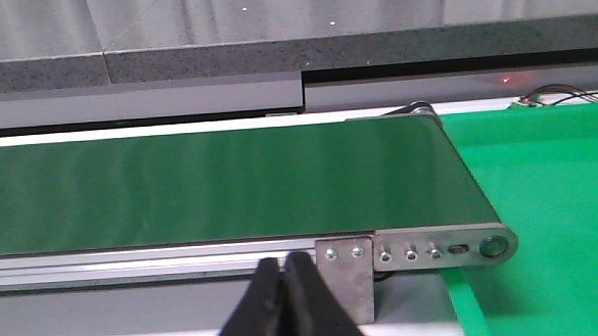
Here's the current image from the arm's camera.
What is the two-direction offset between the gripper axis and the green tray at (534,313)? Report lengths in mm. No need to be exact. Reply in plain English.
For a straight-on approach to the green tray at (534,313), shift the end effector 154 millimetres to the right and 132 millimetres down.
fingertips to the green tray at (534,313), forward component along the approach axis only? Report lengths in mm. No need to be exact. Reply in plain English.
For the fingertips to be even with the green tray at (534,313), the arm must advance 165 millimetres.
